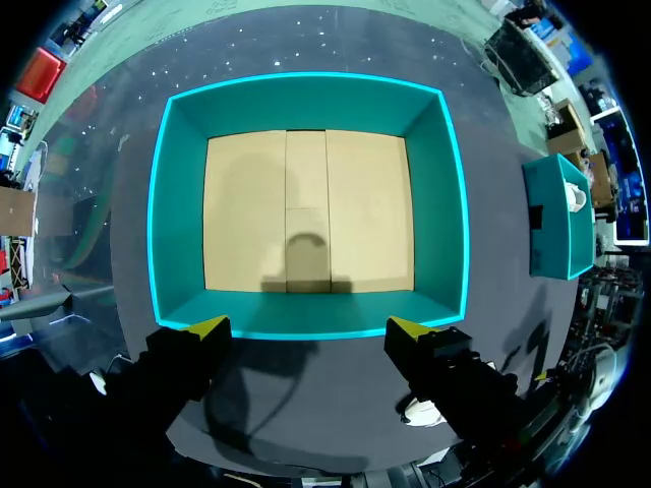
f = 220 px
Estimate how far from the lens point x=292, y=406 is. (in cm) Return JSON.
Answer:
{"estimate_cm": 34.2}
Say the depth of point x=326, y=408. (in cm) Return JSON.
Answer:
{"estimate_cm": 34.5}
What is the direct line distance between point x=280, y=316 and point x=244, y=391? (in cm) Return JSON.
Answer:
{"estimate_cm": 25.5}
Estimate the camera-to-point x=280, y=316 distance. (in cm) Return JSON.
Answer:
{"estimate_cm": 24.1}
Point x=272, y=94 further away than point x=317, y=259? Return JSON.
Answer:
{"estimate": false}
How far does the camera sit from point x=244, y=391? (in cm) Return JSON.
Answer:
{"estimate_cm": 33.9}
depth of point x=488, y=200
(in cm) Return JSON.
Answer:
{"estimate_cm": 34.8}
